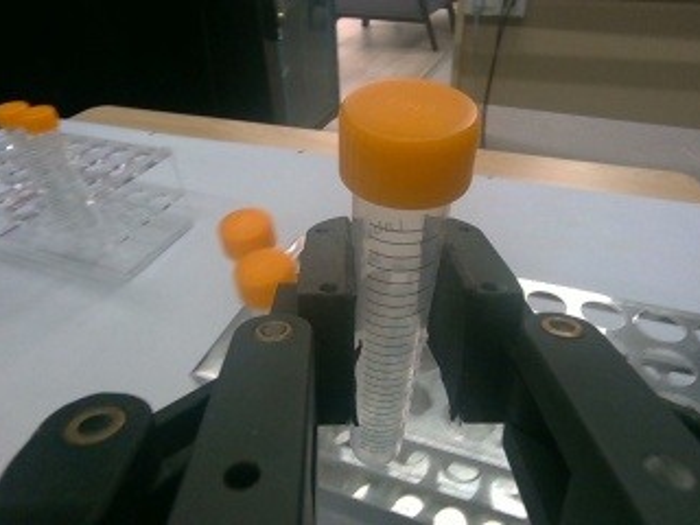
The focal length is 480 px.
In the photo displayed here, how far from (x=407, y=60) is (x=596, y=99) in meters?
1.985

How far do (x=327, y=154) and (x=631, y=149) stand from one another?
1.933 meters

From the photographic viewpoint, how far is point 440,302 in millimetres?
88

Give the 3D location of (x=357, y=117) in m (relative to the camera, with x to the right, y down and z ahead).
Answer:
(0.001, -0.018, 0.060)

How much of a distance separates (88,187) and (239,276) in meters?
0.238

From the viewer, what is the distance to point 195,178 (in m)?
0.483

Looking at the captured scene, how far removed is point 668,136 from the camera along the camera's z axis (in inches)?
81.11

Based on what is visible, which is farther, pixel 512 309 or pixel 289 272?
pixel 289 272

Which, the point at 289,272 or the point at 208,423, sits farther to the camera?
the point at 289,272

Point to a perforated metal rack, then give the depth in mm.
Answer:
(683,337), 198 mm

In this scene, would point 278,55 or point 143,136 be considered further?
point 278,55

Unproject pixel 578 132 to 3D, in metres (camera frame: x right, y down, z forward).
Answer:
(1.038, -0.592, 2.139)

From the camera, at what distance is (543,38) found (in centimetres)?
135.3

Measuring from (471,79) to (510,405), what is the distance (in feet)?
5.207

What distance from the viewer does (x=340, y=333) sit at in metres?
0.078

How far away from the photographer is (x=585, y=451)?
0.173ft

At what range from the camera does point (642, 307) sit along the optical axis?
0.212 m

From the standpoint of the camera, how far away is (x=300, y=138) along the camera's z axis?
59.3cm
